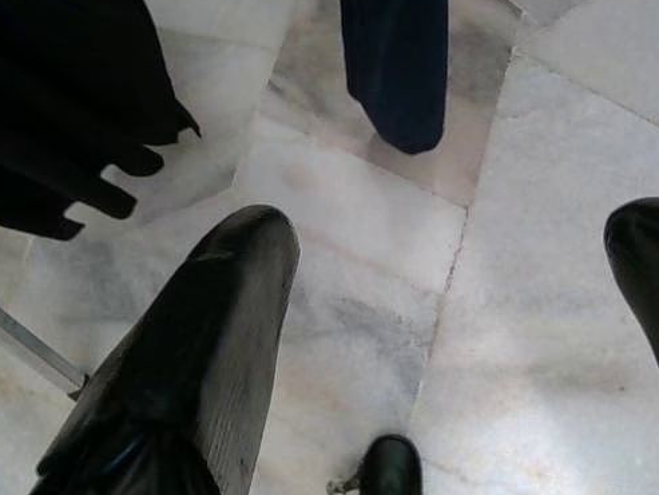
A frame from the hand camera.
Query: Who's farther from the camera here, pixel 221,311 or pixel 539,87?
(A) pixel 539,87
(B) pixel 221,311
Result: (A)
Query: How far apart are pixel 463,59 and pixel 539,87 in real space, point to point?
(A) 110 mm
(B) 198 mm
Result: (A)
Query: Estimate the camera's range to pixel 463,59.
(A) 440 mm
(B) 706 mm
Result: (B)
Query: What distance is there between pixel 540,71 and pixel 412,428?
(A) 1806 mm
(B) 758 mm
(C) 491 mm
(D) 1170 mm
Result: (C)
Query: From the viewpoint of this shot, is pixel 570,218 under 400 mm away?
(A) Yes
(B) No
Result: (B)
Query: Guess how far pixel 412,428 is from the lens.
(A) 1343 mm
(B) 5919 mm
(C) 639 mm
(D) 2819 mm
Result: (C)
